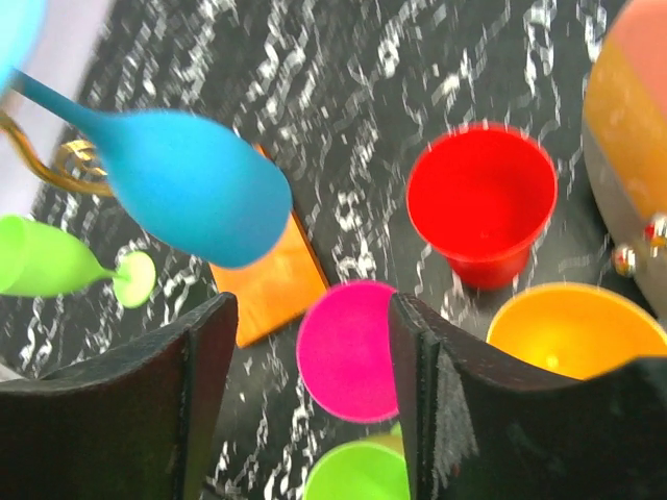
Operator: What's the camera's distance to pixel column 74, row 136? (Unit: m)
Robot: About 0.682 m.
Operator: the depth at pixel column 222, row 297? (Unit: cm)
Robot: About 13.1 cm.
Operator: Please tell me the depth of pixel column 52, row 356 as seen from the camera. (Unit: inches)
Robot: About 23.0 in.
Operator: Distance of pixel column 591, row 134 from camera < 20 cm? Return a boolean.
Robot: False
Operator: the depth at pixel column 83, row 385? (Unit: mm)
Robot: About 60 mm.
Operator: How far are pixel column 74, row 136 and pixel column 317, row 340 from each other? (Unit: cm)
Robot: About 64.3 cm.
